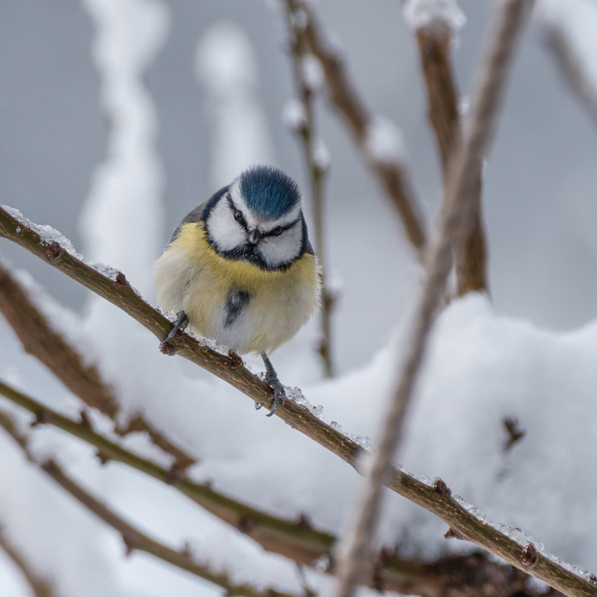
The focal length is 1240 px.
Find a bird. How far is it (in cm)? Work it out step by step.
Position in the image: (243, 268)
Endpoints: (254, 166), (258, 407)
Apparent size = √((258 − 254)² + (407 − 166)²) = 241 px
Physical size ≈ 8.3 cm
Depth = focal length × physical size / apparent size = 1240 × 8.3 / 241 = 42.7 cm
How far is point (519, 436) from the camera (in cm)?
37.0
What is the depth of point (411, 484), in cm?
31.1
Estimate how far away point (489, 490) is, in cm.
36.6
